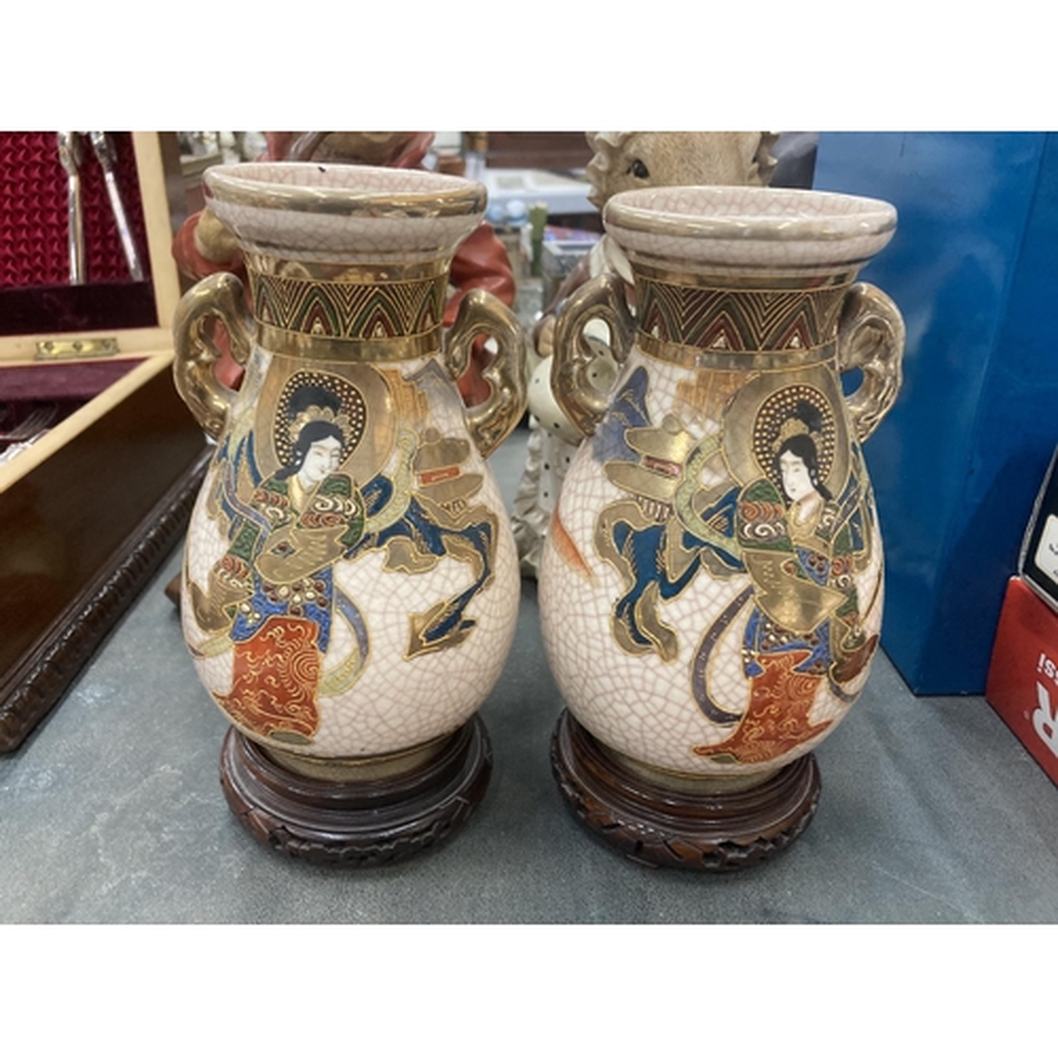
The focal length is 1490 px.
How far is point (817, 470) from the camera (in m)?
0.545
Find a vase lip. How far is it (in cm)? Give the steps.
Location: (750, 225)
Endpoints: (604, 221), (894, 229)
Apparent span = √((894 − 604)² + (229 − 221)²) = 290 px
Physical span ≈ 10.1 cm
Distance from the camera = focal length × physical span / apparent span = 1490 × 10.1 / 290 = 51.9 cm
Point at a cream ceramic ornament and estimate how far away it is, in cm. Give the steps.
Location: (348, 506)
Endpoints: (341, 170), (360, 862)
Apparent span = √((360 − 341)² + (862 − 170)²) = 692 px
Physical span ≈ 25.7 cm
Distance from the camera = focal length × physical span / apparent span = 1490 × 25.7 / 692 = 55.3 cm
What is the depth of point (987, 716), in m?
0.729
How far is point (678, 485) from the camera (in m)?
0.542
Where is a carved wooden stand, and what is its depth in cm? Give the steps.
Location: (356, 805)
Endpoints: (231, 809), (483, 794)
Apparent span = √((483 − 231)² + (809 − 794)²) = 252 px
Physical span ≈ 10.3 cm
Distance from the camera = focal length × physical span / apparent span = 1490 × 10.3 / 252 = 60.9 cm
